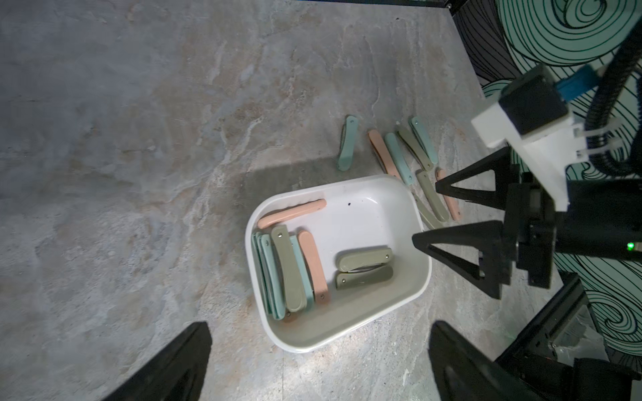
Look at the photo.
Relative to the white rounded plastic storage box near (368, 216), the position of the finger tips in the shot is lower.
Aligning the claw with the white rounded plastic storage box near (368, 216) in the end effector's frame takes 8.7 cm to the right and 9.7 cm down.
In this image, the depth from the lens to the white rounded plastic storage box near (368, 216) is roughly 37.3 cm.
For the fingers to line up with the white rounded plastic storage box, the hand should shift 8.7 cm to the right.
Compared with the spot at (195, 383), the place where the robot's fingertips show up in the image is higher.
